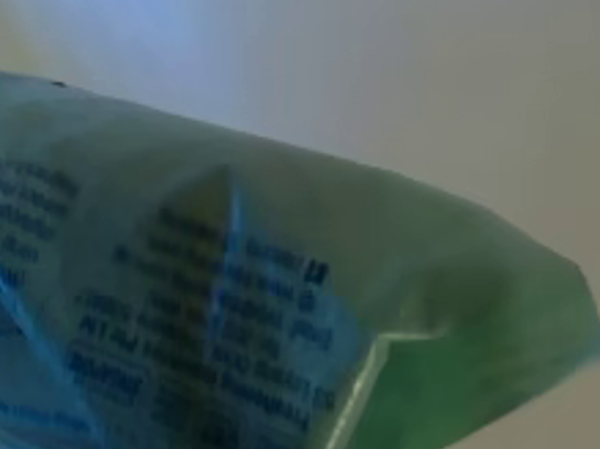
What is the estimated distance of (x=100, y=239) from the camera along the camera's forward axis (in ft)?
0.270

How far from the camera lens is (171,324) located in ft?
0.262

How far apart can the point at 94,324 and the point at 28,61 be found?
124 millimetres

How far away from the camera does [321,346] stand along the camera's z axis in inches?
3.08

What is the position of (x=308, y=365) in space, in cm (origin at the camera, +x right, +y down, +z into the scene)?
(0.0, 1.2, 7.8)

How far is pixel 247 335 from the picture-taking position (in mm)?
79

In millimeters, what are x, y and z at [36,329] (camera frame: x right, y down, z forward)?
(-25, 10, 83)

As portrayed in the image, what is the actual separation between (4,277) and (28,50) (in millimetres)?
116

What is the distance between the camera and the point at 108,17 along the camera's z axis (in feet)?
0.581

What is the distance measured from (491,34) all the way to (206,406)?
107 mm

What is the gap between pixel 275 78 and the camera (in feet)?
0.591

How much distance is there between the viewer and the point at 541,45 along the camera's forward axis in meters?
0.163

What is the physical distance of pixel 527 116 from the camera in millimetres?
175

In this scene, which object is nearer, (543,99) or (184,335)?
(184,335)

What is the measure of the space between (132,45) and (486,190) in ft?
0.262

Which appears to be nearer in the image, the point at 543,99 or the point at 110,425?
the point at 110,425

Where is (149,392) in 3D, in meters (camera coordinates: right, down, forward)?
(-0.014, 0.015, 0.080)

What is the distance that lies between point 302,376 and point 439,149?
11.4 cm

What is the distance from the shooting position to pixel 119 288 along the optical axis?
0.081 metres
